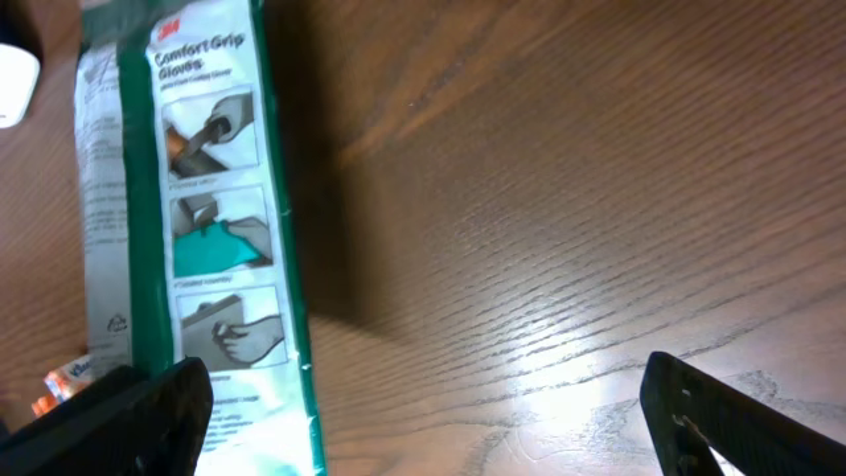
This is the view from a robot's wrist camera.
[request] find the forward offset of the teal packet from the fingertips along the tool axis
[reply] Roughly 10.4 cm.
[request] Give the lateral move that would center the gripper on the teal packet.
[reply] Left: 10.9 cm.
